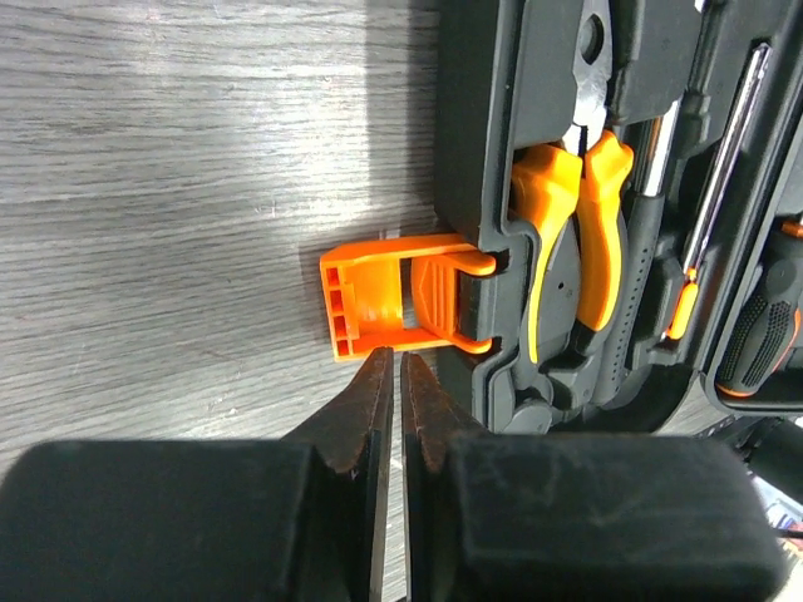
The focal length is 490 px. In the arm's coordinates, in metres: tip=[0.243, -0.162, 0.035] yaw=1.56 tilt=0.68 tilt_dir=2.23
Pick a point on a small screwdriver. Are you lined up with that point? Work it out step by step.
Small screwdriver: at (768, 325)
Going straight down, the gripper lands at: (370, 336)
Offset right in the picture ≈ 0.199 m
Offset up in the picture ≈ -0.035 m (measured parallel to the ground, though from here the point appears above the landing spot)
Picture right, in the arm's axes = (cos(yaw), sin(yaw)) = (cos(1.56), sin(1.56)) = (0.011, 1.000)
Picture up, in the arm's axes = (-sin(yaw), cos(yaw)) = (-1.000, 0.011)
Move = offset right × picture right + offset up × picture up = 0.199 × (0.011, 1.000) + (-0.035) × (-1.000, 0.011) = (0.037, 0.199) m
Target = tip + move = (0.243, -0.162) + (0.037, 0.199) = (0.280, 0.037) m
Length of the move = √(0.037² + 0.199²) = 0.202 m
Lined up (within 0.02 m)? 0.202 ≥ 0.02, so no
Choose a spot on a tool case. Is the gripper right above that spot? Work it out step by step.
Tool case: at (506, 50)
Going straight down, the gripper lands at: (370, 336)
Offset right in the picture ≈ 0.025 m
Offset up in the picture ≈ 0.083 m
Picture right, in the arm's axes = (cos(yaw), sin(yaw)) = (cos(1.56), sin(1.56)) = (0.011, 1.000)
Picture up, in the arm's axes = (-sin(yaw), cos(yaw)) = (-1.000, 0.011)
Move = offset right × picture right + offset up × picture up = 0.025 × (0.011, 1.000) + 0.083 × (-1.000, 0.011) = (-0.083, 0.026) m
Target = tip + move = (0.243, -0.162) + (-0.083, 0.026) = (0.160, -0.136) m
Length of the move = √((-0.083)² + 0.026²) = 0.087 m
Lined up (within 0.02 m)? 0.087 ≥ 0.02, so no
